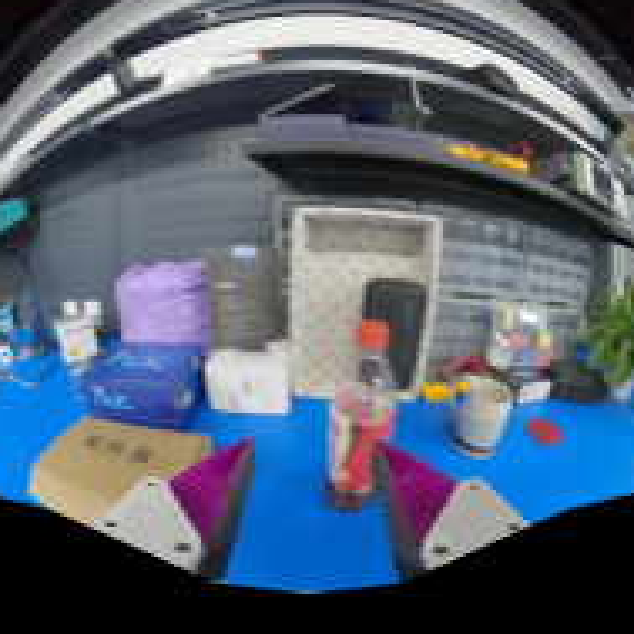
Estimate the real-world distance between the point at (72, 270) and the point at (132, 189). 41.0 centimeters
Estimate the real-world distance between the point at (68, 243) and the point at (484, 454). 133.1 centimeters
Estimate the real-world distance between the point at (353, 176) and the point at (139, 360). 62.6 centimeters
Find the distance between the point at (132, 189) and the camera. 69.4 centimeters
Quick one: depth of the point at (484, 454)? 36.8 centimeters
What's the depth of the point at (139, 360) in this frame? 44.8 centimeters
